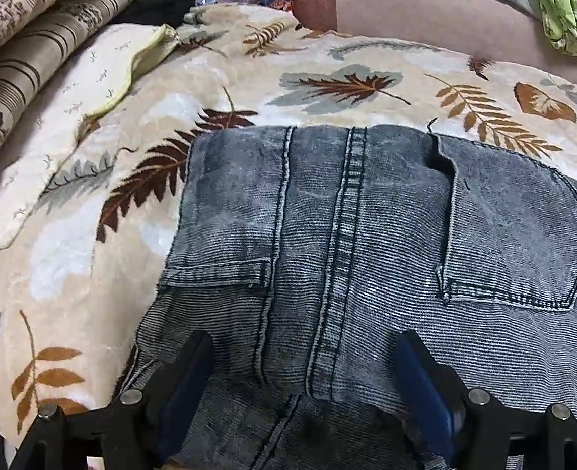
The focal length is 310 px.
Compare the point at [524, 69] with the point at [68, 106]: which one is closer to the camera?
The point at [68, 106].

What is the depth value of the point at [431, 18], in cm? Round it.
About 45 cm.

Estimate depth: the point at [123, 203]. (Unit: cm) Round it.
About 18 cm.

Find the real distance, not the image one, between the point at [173, 51] and the point at [195, 61]. (Unit: cm) Round it.
About 24 cm.

